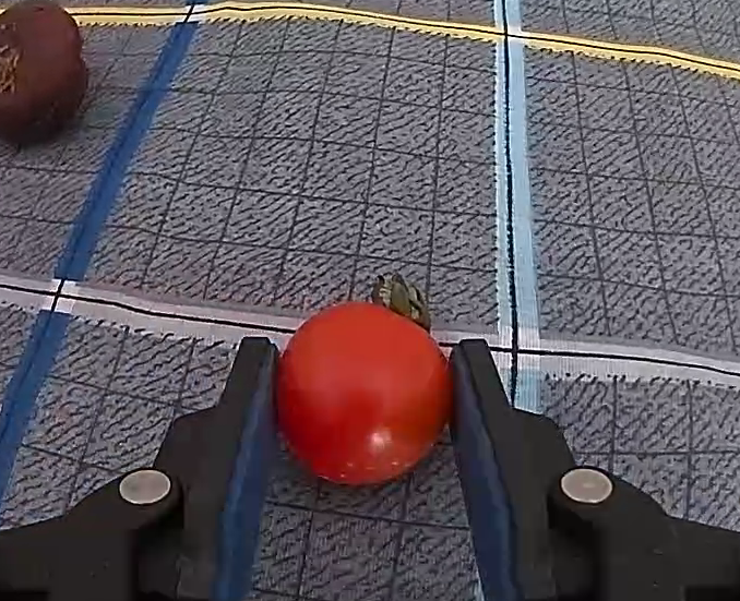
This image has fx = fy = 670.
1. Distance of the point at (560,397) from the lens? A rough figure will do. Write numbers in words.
Thirteen centimetres.
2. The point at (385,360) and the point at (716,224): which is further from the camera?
The point at (716,224).
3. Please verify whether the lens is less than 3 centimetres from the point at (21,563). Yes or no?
No.
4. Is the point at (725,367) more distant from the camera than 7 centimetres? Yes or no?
Yes.
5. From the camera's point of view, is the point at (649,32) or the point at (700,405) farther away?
The point at (649,32).
